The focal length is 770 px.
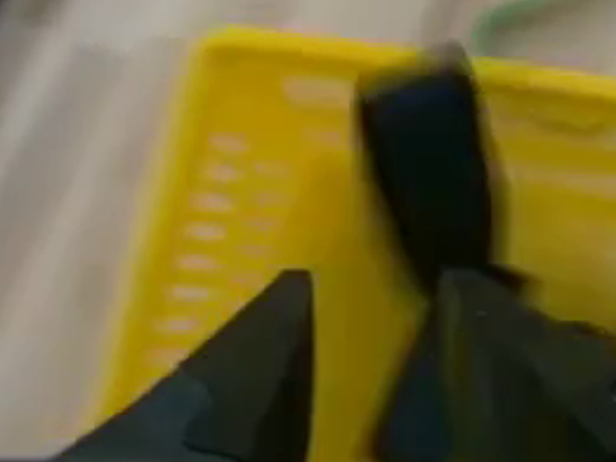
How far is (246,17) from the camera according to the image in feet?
0.728

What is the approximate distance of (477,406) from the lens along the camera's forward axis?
0.090 m

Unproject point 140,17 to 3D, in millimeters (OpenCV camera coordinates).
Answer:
(-51, -66, 230)

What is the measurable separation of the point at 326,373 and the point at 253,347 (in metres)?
0.119

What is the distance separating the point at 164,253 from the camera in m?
0.159

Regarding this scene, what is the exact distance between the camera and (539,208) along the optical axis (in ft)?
0.632

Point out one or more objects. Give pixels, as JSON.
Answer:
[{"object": "black band", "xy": [426, 196]}]

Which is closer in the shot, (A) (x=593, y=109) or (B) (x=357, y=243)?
(A) (x=593, y=109)

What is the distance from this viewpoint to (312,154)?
0.200 meters

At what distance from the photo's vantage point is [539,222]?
19.2 cm

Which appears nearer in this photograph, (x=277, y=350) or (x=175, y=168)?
(x=277, y=350)

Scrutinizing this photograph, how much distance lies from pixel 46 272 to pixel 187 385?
16.3 centimetres

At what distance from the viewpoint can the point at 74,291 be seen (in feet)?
0.719

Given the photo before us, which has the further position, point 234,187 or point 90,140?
point 90,140

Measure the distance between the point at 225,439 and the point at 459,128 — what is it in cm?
9.2

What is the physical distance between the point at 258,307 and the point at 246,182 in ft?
0.301

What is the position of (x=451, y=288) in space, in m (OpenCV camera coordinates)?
(0.019, 0.007, 0.100)

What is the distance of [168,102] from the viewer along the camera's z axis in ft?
0.730
